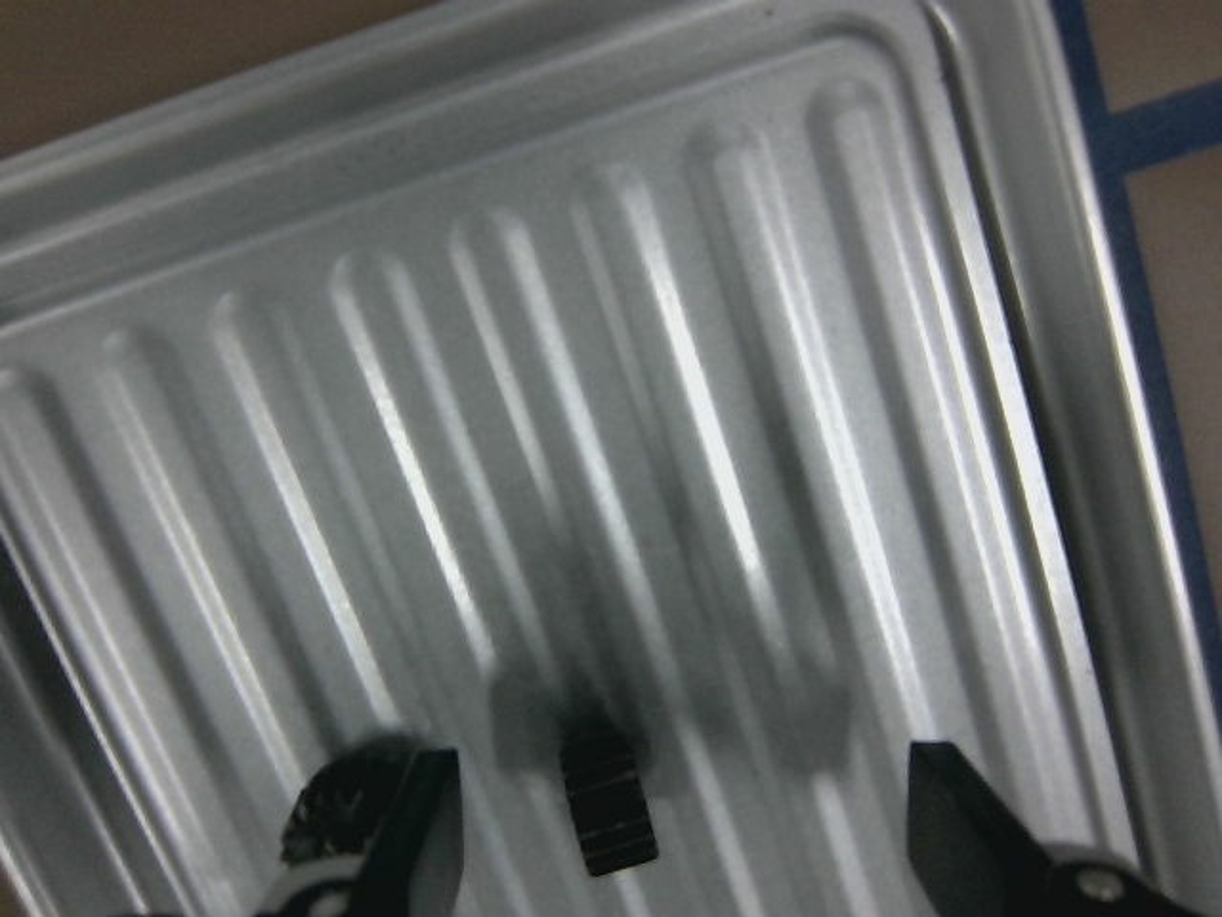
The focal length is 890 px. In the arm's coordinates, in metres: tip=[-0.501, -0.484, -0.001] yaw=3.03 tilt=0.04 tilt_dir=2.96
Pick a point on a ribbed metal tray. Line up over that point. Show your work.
Ribbed metal tray: at (489, 371)
Going straight down, the gripper lands at: (679, 773)
Offset right in the image ≈ -0.030 m
Offset up in the image ≈ 0.074 m
Image right, in the arm's axes = (cos(yaw), sin(yaw)) = (cos(3.03), sin(3.03)) = (-0.994, 0.111)
Image up, in the arm's axes = (-sin(yaw), cos(yaw)) = (-0.111, -0.994)
Move = offset right × image right + offset up × image up = -0.030 × (-0.994, 0.111) + 0.074 × (-0.111, -0.994) = (0.022, -0.077) m
Target = tip + move = (-0.501, -0.484) + (0.022, -0.077) = (-0.479, -0.561) m
Length of the move = √(0.022² + (-0.077)²) = 0.080 m
Already lined up (within 0.02 m)? 0.080 ≥ 0.02, so no
